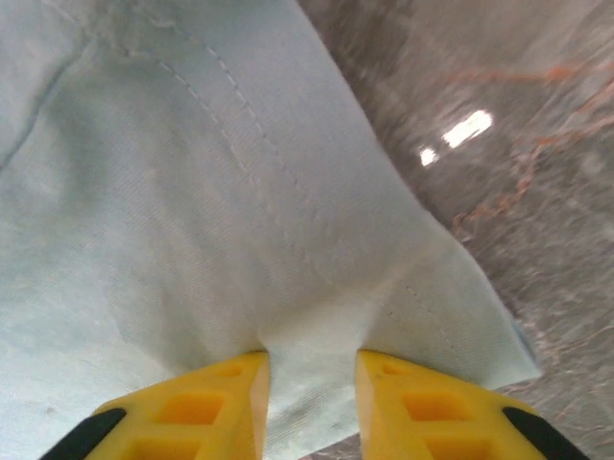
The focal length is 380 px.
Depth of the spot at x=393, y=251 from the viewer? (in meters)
0.077 m or so.
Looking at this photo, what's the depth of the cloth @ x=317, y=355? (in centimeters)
The camera is 9.2 cm from the cloth @ x=317, y=355.
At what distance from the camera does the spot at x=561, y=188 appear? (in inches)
Roughly 2.8 in from the viewpoint.
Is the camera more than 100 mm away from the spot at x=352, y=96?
no
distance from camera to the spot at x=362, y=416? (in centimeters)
That's 8.7 cm.
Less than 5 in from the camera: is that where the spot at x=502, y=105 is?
yes
